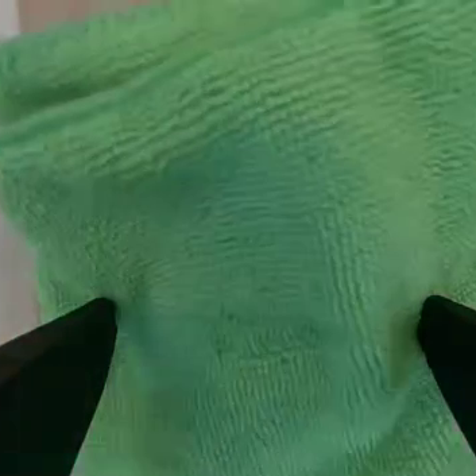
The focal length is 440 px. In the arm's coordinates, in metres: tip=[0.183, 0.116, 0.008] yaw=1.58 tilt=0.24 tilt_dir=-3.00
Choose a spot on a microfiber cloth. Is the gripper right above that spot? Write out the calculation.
Microfiber cloth: pixel (275, 231)
Going straight down, the gripper lands at: (278, 315)
Gap right in the image ~ -0.001 m
Gap up in the image ~ 0.021 m
Image right, in the arm's axes = (cos(yaw), sin(yaw)) = (cos(1.58), sin(1.58)) = (-0.009, 1.000)
Image up, in the arm's axes = (-sin(yaw), cos(yaw)) = (-1.000, -0.009)
Move = gap right * image right + gap up * image up = -0.001 * (-0.009, 1.000) + 0.021 * (-1.000, -0.009) = (-0.021, -0.001) m
New position = tip + move = (0.183, 0.116) + (-0.021, -0.001) = (0.162, 0.115) m
Distance to move = sqrt((-0.021)**2 + (-0.001)**2) = 0.021 m
Lined up (within 0.02 m)? 0.021 >= 0.02, so no
